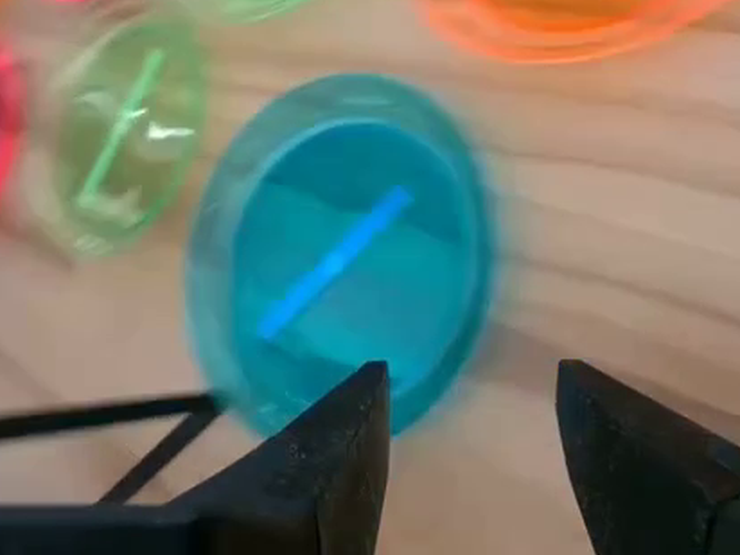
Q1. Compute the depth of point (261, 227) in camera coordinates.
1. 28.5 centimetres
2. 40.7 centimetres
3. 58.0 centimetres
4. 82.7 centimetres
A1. 1

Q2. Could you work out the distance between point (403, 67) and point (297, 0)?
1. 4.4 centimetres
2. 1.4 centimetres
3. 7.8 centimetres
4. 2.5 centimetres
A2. 3

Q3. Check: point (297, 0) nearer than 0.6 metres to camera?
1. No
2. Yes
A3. 2

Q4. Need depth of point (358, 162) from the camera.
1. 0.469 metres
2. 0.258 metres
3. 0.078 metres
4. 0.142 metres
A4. 2

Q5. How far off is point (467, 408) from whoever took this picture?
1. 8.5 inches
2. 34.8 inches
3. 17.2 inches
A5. 1

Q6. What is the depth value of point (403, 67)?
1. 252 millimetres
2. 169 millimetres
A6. 1

